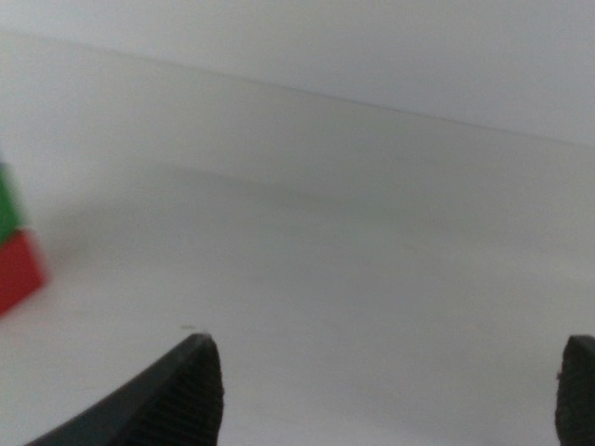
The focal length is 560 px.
left or right from the jaws to the red cube: left
the red cube approach depth from the jaw tips: 23 cm
